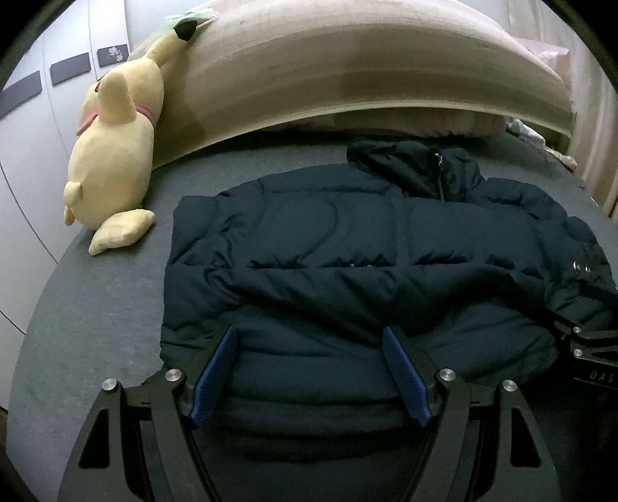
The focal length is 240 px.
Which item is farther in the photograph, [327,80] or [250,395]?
[327,80]

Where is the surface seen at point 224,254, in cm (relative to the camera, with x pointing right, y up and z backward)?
(-5.6, 0.8, -14.8)

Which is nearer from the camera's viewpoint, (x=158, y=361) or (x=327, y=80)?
(x=158, y=361)

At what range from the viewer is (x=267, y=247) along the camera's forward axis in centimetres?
15.0

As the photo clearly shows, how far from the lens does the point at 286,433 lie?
98 mm

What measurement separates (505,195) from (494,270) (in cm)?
16.2

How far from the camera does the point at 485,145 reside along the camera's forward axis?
1.417 feet

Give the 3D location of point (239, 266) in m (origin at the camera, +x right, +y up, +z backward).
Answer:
(-0.044, 0.000, -0.144)

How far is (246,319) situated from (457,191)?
0.763 feet

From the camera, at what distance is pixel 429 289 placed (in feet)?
0.407

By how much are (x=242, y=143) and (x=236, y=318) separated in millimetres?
430

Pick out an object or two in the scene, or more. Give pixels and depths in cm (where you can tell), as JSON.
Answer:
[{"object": "dark navy puffer jacket", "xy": [367, 251], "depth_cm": 14.1}, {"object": "yellow plush toy", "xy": [112, 155]}, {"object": "beige padded headboard", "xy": [348, 66], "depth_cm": 31.6}, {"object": "grey bed sheet", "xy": [77, 309]}]

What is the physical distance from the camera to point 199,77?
1.026ft

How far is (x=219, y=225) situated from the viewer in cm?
17.0

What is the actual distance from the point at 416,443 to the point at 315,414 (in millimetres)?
60

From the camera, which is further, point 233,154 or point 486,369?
point 233,154

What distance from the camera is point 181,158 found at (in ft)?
1.396

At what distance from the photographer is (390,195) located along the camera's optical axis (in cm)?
22.0
